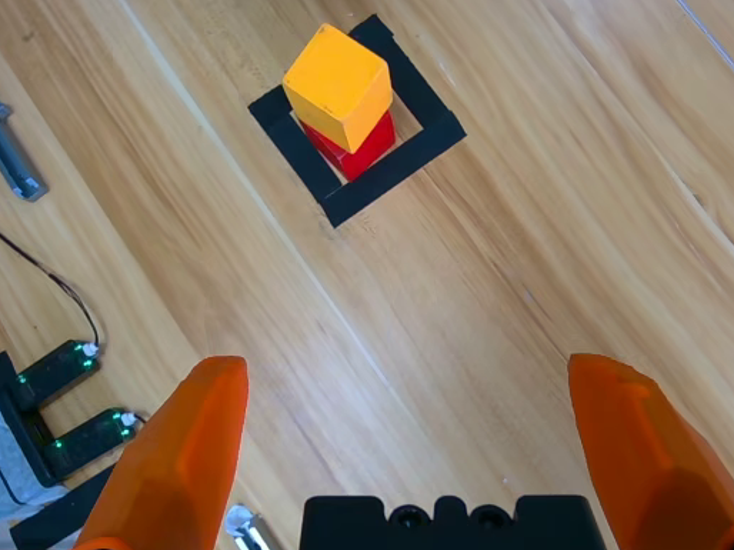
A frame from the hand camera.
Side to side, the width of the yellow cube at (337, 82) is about 2.0in.
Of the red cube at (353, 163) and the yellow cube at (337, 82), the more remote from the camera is the red cube.
